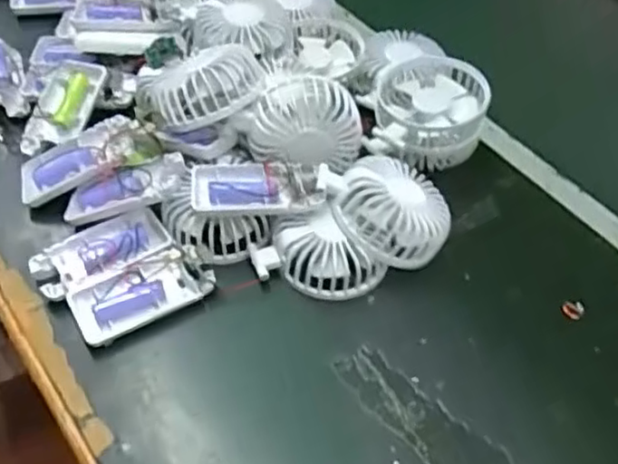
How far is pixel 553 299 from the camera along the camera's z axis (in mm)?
486

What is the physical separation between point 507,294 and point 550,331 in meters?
0.04

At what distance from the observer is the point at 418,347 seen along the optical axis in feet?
1.49

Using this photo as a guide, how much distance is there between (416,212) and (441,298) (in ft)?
0.22

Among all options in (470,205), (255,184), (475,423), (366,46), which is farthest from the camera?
(366,46)

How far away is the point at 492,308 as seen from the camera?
0.48 metres

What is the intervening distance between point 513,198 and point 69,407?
0.37 meters

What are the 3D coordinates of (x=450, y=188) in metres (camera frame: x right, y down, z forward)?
(0.115, -0.036, 0.539)

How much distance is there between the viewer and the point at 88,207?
1.607ft

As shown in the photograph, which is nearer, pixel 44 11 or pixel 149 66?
pixel 149 66

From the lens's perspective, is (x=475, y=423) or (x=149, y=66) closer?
(x=475, y=423)

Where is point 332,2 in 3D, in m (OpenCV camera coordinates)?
(0.023, -0.224, 0.647)

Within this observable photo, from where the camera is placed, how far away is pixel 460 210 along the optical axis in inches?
20.68

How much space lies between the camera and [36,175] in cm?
50.8

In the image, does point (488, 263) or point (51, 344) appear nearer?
point (51, 344)

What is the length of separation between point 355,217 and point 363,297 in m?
0.06

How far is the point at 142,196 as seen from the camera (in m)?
0.47

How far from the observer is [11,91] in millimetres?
562

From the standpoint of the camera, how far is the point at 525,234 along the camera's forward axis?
1.705ft

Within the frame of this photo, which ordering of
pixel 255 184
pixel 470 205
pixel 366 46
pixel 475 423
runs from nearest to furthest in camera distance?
pixel 475 423, pixel 255 184, pixel 470 205, pixel 366 46

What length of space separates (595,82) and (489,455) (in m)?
1.07

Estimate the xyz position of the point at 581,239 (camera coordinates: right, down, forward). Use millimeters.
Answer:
(214, 6, 520)

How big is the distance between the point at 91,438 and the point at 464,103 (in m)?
0.38
